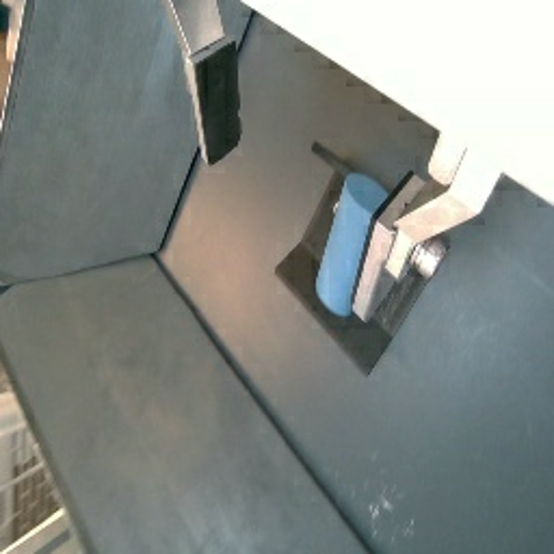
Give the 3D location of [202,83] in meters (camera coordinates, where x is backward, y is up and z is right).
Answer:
(-0.136, 0.059, -0.028)

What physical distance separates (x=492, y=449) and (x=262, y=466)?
8.74 inches

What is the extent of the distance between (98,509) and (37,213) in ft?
0.939

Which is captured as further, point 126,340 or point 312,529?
point 126,340

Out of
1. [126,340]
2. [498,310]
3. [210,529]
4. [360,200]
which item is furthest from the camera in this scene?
[126,340]

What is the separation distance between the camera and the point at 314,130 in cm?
35.9

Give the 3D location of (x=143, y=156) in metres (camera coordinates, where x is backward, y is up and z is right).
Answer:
(-0.427, 0.114, -0.161)

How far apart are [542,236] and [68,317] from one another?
0.523 meters

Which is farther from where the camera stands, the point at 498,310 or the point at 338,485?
the point at 338,485

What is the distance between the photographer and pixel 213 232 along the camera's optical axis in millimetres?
432

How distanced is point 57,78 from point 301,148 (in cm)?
28.6

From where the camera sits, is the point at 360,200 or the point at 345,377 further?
the point at 345,377

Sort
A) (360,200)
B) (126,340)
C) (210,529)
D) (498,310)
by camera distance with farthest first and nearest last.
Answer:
(126,340) > (210,529) > (498,310) > (360,200)

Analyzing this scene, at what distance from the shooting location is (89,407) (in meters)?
0.398

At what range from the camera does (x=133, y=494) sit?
1.184ft

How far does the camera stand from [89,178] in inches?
16.85

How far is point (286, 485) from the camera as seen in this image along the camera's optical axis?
365 mm

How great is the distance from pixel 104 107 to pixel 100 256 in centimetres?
15.4

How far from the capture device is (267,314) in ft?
1.308

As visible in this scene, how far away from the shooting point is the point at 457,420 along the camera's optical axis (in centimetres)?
30.4

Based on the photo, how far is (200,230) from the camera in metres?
0.443

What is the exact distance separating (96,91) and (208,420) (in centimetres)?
31.8

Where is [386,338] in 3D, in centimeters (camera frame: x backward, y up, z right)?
(-32.2, -4.4, 11.0)
